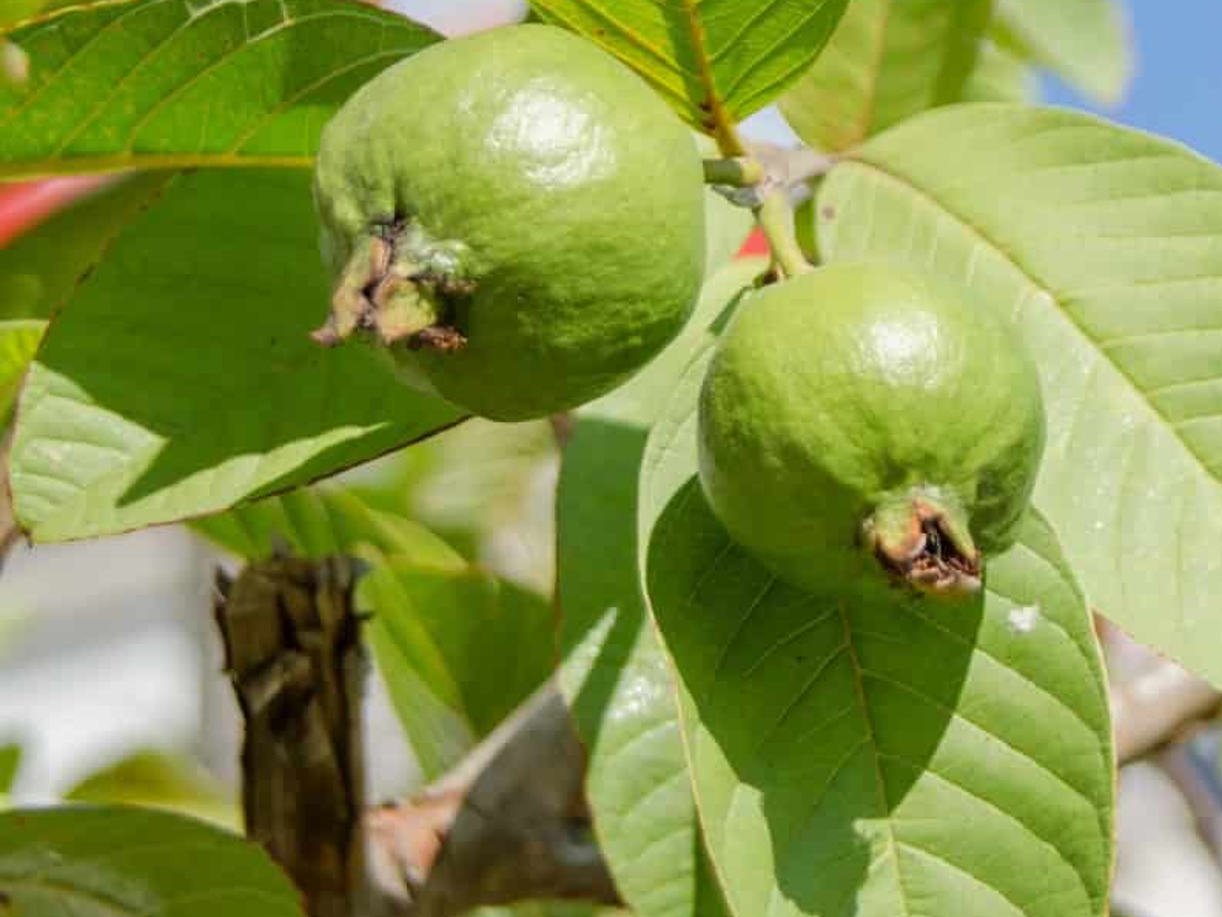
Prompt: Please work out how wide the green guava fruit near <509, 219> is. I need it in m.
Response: Around 0.045 metres

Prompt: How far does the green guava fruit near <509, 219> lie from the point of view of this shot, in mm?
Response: Around 416 millimetres

